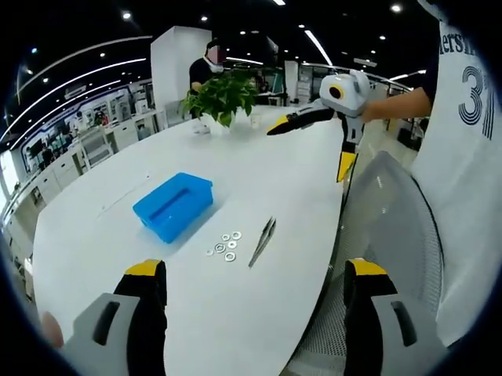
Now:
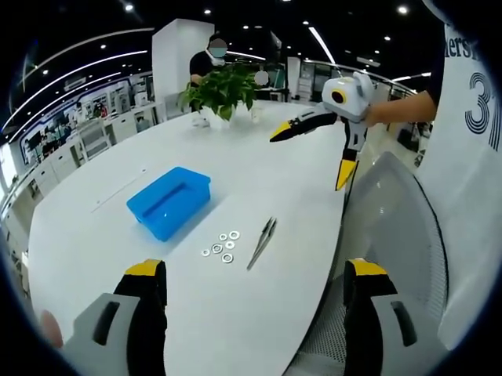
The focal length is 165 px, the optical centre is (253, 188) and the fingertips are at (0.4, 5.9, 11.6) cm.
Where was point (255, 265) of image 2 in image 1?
[256, 263]
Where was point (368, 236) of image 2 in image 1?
[366, 233]
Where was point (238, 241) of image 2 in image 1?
[240, 241]
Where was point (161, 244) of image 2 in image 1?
[166, 246]
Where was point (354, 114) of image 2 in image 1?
[351, 109]
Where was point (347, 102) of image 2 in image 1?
[345, 97]
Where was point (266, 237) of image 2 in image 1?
[266, 237]
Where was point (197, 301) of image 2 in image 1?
[200, 299]
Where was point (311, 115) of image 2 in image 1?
[309, 110]
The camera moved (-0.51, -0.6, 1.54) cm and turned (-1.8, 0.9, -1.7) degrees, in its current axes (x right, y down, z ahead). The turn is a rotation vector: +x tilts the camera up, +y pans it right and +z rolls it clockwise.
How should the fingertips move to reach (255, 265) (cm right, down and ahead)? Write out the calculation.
Same point in image 1: (256, 263)
Lens distortion: small
With the camera's turn undone = (256, 263) rotated by (1.8, -0.9, 1.7) degrees = (251, 257)
Disparity in y = 257 - 265 = -8 px, too small to triangulate
Depth by eye: about 24.7 cm
Right of the camera: about 0.4 cm
Down from the camera: about 12.3 cm
Offset = (right, down, depth) - fingertips = (0.4, 12.3, 24.7) - (0.4, 5.9, 11.6) = (0.0, 6.4, 13.1) cm
Would the fingertips close on that exact spot? no
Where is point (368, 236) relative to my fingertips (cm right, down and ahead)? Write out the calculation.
Same point in image 1: (366, 233)
Lens distortion: too large to triangulate
Depth by eye: about 26.0 cm
Right of the camera: about 22.9 cm
Down from the camera: about 9.4 cm
Offset = (right, down, depth) - fingertips = (22.9, 9.4, 26.0) - (0.4, 5.9, 11.6) = (22.5, 3.5, 14.4) cm
Would the fingertips close on that exact spot? no
